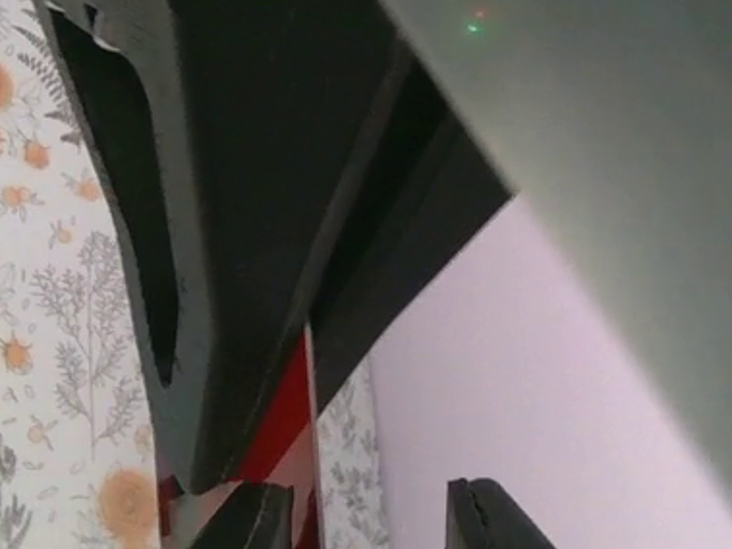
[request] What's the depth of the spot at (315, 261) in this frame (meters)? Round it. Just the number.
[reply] 0.08
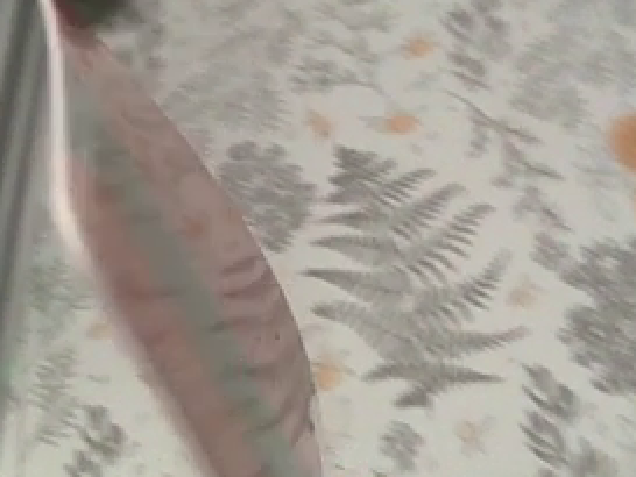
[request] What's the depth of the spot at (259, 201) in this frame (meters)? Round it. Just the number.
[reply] 0.53
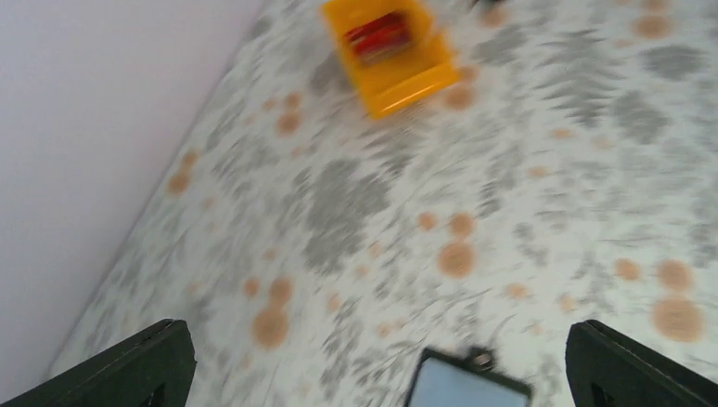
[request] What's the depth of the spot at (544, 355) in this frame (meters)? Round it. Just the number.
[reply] 0.37
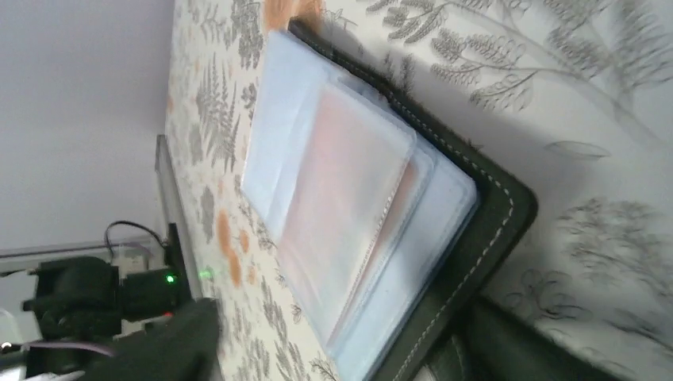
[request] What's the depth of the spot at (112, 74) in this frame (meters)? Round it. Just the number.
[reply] 0.53
